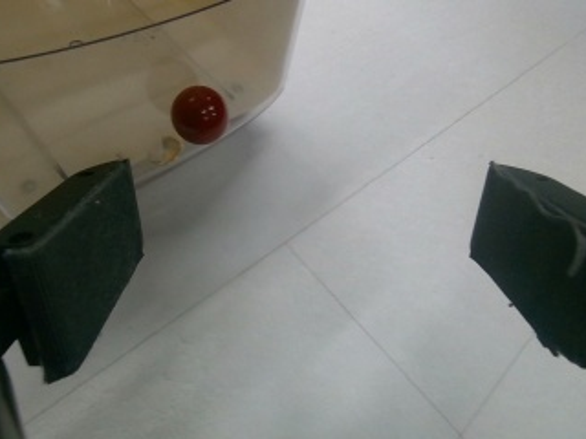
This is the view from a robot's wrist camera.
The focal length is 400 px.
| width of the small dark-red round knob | 1.6 cm |
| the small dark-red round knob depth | 11.7 cm |
